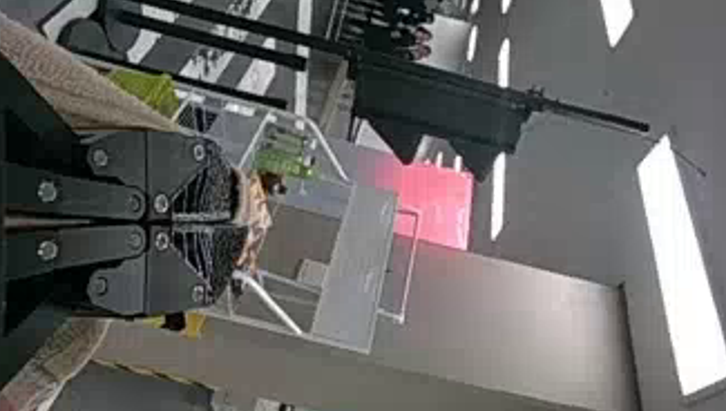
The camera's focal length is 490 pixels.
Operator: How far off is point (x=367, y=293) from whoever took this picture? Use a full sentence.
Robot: The estimated depth of point (x=367, y=293) from the camera is 1.66 m.
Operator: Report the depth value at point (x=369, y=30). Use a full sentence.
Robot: Point (x=369, y=30) appears at a camera distance of 9.54 m.
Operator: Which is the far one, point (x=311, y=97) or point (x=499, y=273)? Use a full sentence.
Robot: As for point (x=311, y=97) and point (x=499, y=273), the farther away is point (x=311, y=97).
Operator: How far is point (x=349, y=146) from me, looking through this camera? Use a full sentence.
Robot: The camera depth at point (x=349, y=146) is 2.80 m.
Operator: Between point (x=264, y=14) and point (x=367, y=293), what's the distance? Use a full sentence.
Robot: The direct distance between point (x=264, y=14) and point (x=367, y=293) works out to 3.58 m.
